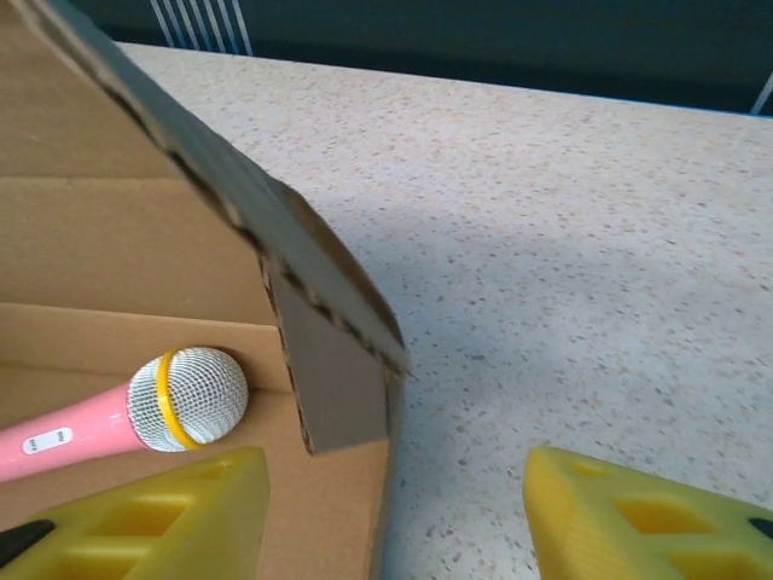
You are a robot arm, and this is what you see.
1. what side of the gripper is the box at (149, 242) on, horizontally speaking, in this image?
left
2. Which lateral direction decreases the gripper's distance from the microphone at (184, 401)?
left
3. To land on the microphone at (184, 401), should the box at (149, 242) move up or down on screen?
down
4. If the gripper moves 7 cm forward, will its fingertips overshoot the box at (149, 242)? Answer yes or no.
no
